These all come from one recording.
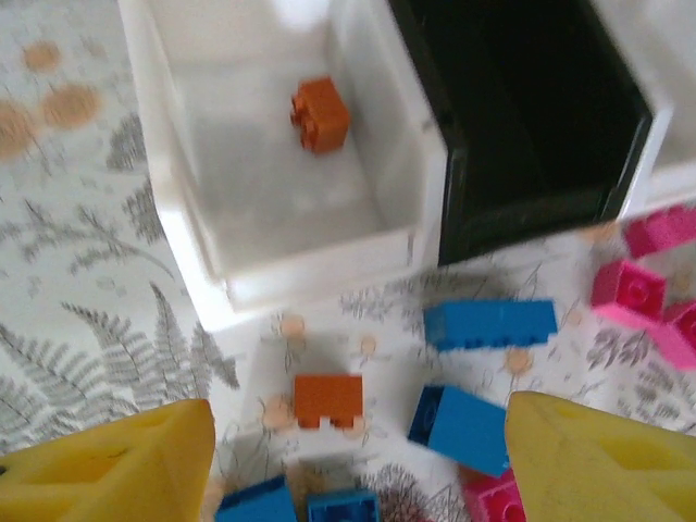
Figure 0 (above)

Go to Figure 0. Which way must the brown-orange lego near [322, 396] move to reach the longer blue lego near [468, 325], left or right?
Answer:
right
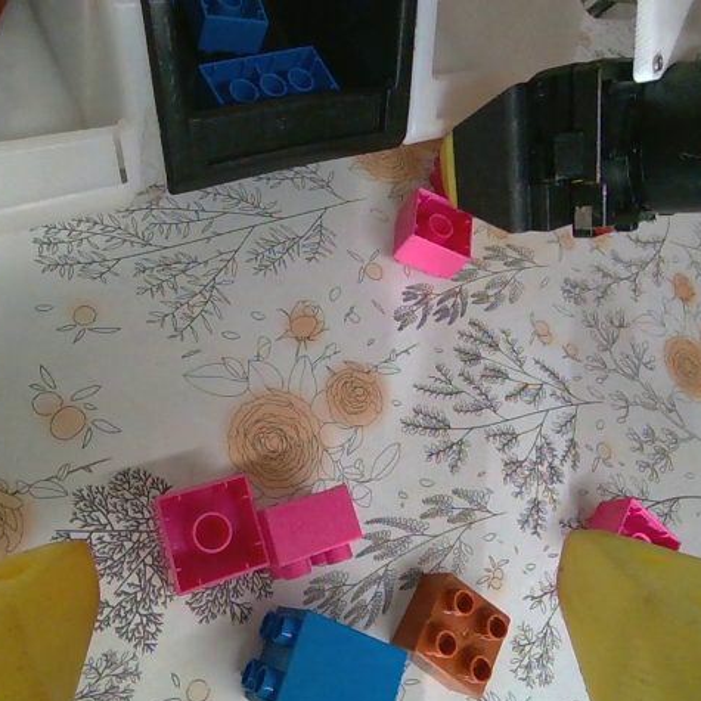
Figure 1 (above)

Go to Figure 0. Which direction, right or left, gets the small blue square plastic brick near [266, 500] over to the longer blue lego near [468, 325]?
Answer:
right
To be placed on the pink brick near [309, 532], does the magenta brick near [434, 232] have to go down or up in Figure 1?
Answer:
down
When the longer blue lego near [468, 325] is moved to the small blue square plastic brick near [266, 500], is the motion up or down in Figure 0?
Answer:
down
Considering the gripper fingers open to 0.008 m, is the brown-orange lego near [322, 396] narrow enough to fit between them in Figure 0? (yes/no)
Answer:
no
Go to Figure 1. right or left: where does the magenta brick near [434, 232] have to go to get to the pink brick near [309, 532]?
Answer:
left
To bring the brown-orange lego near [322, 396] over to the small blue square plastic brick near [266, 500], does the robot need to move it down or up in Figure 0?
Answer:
down
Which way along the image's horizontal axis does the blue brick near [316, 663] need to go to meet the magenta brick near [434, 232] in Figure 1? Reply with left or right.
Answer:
right
